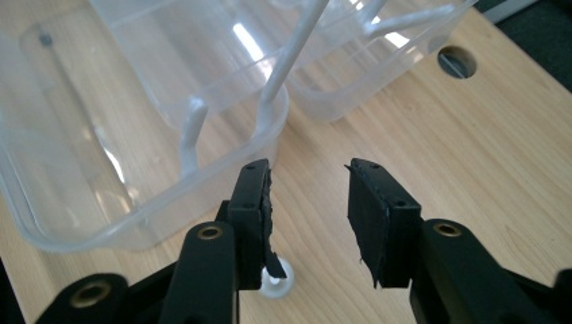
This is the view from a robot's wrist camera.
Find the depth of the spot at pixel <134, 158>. I'd say 0.295 m.
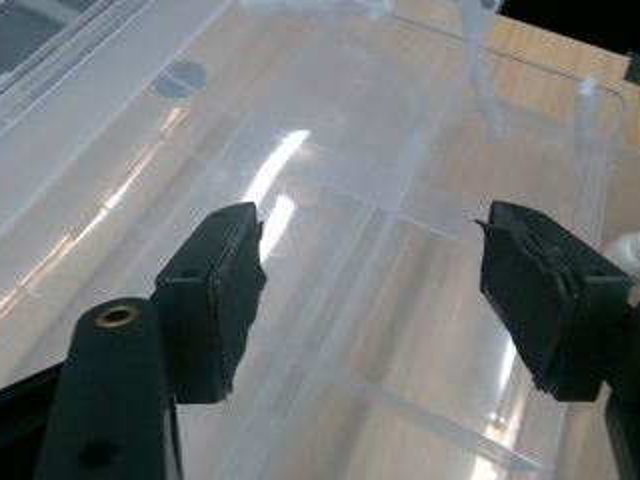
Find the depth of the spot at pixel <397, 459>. I'd say 0.264 m.
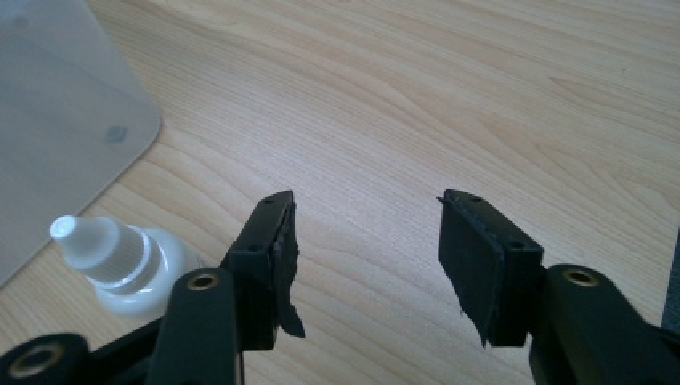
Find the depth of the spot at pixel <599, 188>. I'd say 0.178 m.
